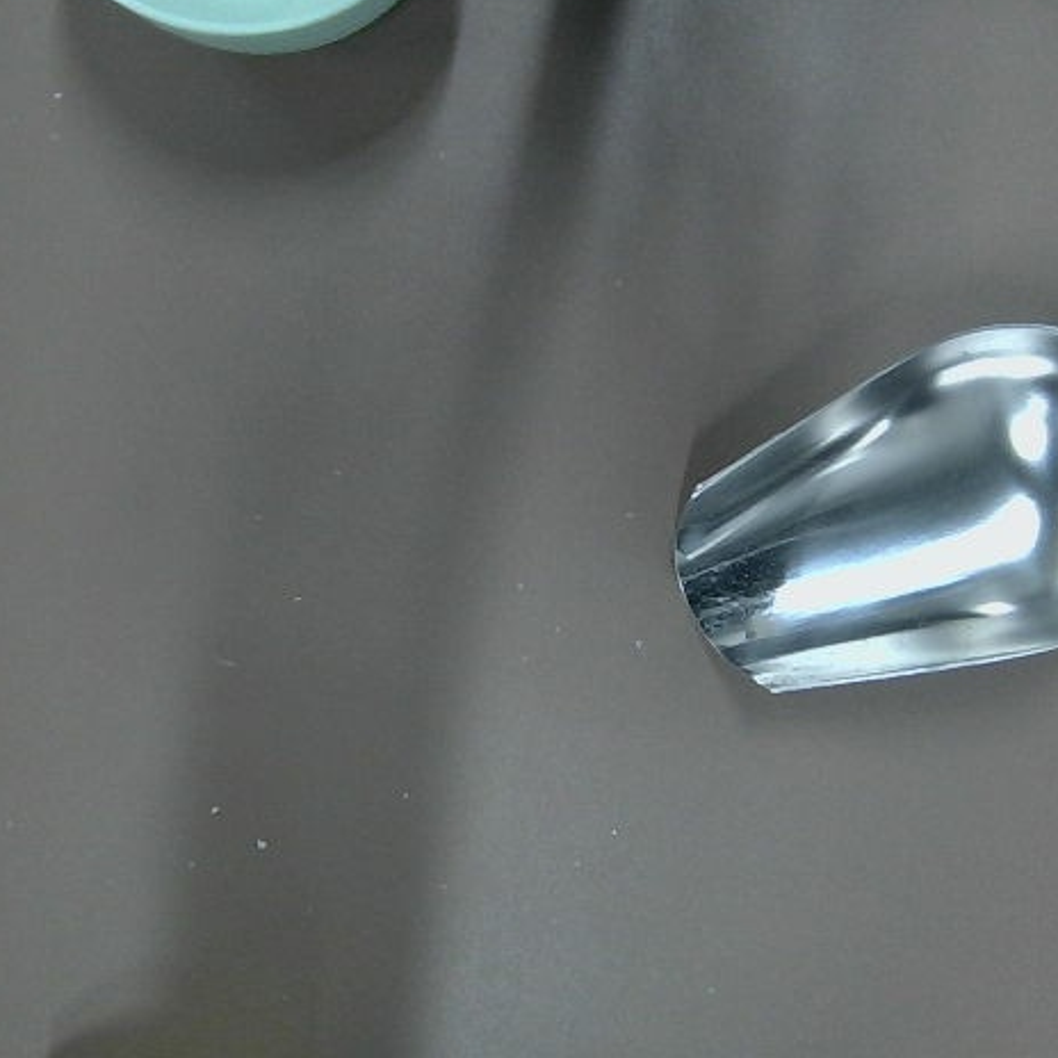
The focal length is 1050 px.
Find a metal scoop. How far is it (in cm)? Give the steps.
Position in the image: (983, 505)
Endpoints: (938, 345), (1000, 658)
Size in pixels = √((1000 - 938)² + (658 - 345)²) = 319 px
True size ≈ 9.5 cm
Depth = focal length × true size / size in pixels = 1050 × 9.5 / 319 = 31.3 cm
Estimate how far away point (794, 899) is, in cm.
34.8
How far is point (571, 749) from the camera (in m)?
0.350
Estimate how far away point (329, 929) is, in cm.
35.2
